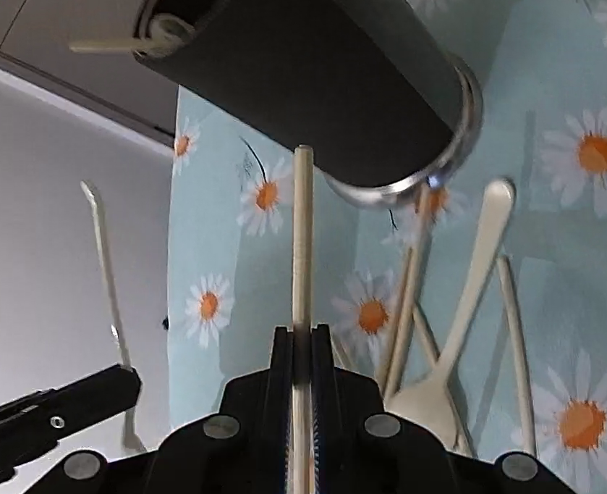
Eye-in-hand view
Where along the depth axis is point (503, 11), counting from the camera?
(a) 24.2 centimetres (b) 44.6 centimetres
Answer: a
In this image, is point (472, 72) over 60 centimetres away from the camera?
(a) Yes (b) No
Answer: b
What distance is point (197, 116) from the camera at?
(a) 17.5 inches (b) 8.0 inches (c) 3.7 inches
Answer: a
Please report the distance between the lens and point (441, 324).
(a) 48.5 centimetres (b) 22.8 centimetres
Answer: b
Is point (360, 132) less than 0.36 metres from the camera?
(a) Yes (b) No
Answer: a
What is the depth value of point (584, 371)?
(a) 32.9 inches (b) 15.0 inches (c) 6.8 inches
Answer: c
